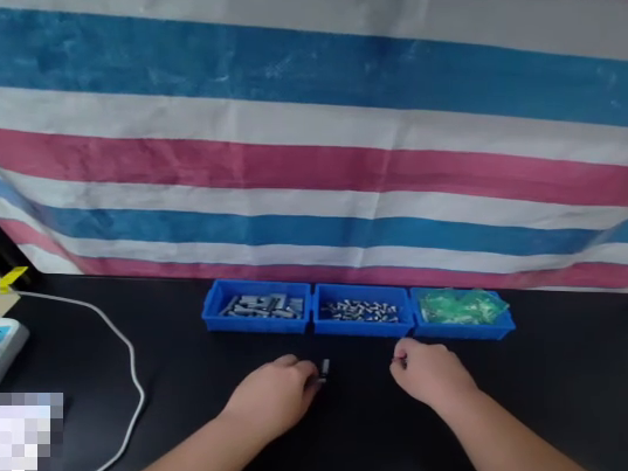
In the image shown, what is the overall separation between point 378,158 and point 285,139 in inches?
4.39

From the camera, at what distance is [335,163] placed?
1.495ft

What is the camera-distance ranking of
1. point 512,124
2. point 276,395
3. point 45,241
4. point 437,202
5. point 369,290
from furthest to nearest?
point 45,241 → point 369,290 → point 437,202 → point 512,124 → point 276,395

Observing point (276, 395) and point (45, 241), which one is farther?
point (45, 241)

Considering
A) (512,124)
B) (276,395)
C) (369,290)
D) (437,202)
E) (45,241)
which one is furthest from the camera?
(45,241)

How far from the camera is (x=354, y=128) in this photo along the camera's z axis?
0.423 m

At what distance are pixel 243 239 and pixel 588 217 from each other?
1.651 feet

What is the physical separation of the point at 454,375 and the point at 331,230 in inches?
11.97

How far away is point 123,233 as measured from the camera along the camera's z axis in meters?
0.557

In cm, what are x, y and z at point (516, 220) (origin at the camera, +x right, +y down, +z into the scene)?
(29.1, -2.7, 51.0)

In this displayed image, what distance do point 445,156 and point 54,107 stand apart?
41.3cm

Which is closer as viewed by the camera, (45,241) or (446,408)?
(446,408)

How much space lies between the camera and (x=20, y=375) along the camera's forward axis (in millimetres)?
461

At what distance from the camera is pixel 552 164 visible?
45.8 centimetres

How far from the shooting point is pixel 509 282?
0.654 meters

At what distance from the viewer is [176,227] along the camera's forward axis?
0.546 m

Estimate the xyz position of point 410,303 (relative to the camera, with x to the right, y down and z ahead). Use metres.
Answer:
(0.149, 0.138, 0.536)

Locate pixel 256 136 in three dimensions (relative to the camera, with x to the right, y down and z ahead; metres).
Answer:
(-0.059, -0.138, 0.426)

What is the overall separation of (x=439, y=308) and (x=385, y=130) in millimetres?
328

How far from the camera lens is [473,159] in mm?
456

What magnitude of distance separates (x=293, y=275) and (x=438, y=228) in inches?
10.10

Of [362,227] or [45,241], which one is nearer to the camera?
[362,227]

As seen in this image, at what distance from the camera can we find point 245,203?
50.4 centimetres
